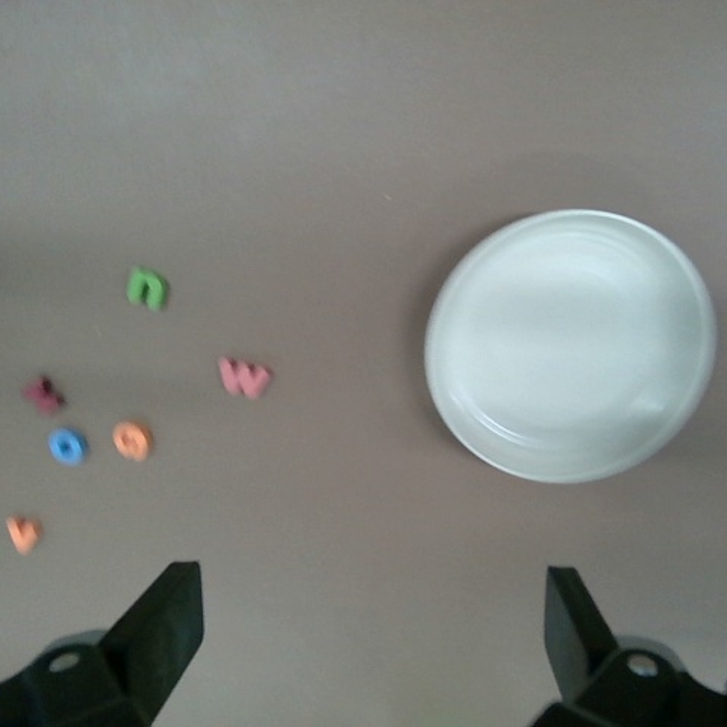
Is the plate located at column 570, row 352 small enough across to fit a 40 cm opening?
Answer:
yes
